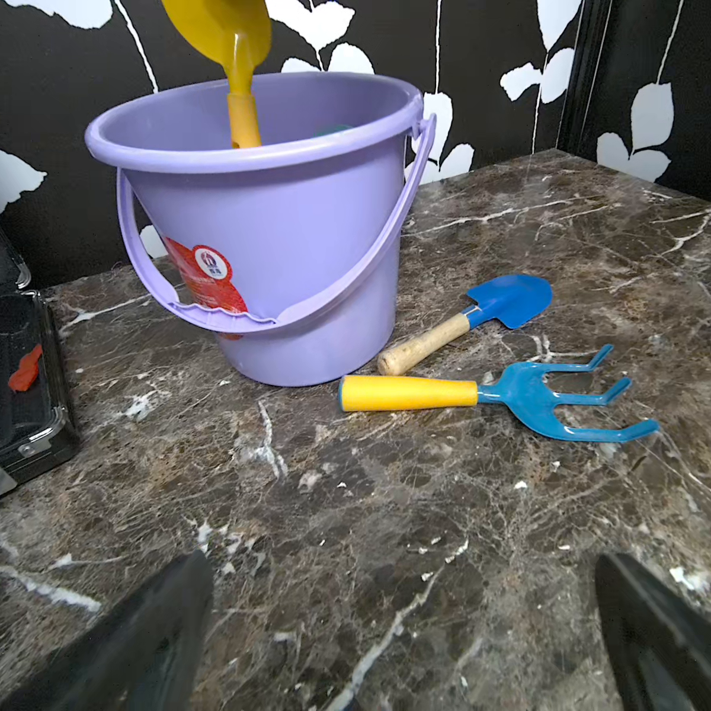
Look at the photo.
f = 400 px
Question: Would packing the blue spade at (509, 302) away shrink the tally of items left of the gripper in the camera's view?
Answer: no

Question: To slide the blue rake at (536, 394) away from the centre of the photo, which side of it should I push, right or left?
Answer: left

Question: From the wrist camera's view, which side of the blue spade at (509, 302) faces away from the gripper: left or right?
Answer: right

Question: Dragging the blue rake at (536, 394) to the right in the image: toward the centre or away from the centre?
Answer: away from the centre

